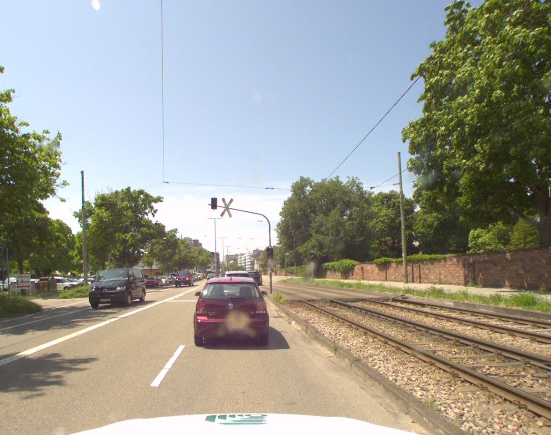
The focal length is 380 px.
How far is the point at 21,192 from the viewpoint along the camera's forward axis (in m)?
15.4

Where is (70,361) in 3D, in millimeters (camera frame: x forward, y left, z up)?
(6065, 3617, -2475)

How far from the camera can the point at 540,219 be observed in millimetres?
20637

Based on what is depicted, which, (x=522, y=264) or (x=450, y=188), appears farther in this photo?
(x=450, y=188)

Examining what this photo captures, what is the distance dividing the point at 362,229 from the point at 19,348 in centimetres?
6415

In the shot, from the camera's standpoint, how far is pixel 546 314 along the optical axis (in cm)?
1128

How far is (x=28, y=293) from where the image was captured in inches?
1283

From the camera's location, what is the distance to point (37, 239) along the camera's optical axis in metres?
34.6

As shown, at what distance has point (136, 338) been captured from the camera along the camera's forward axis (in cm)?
840

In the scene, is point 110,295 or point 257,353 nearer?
point 257,353

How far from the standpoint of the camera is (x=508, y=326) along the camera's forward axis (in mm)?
10452

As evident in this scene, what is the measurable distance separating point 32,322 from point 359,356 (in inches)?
456

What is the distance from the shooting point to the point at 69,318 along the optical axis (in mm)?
13146

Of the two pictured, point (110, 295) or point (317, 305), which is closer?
point (317, 305)

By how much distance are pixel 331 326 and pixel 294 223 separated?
57.6 metres

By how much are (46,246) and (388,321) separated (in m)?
35.4

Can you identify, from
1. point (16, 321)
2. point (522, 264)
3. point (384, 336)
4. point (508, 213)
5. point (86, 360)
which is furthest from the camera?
point (508, 213)

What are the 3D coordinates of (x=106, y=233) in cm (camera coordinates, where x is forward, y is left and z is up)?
(3336, 1557, -141)

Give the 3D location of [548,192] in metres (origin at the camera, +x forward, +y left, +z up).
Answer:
(20.61, -12.99, 1.01)

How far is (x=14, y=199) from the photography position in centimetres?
1741

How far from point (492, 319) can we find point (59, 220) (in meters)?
77.4

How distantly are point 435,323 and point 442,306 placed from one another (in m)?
4.49

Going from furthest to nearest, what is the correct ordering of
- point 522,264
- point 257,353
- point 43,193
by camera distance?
point 522,264 → point 43,193 → point 257,353
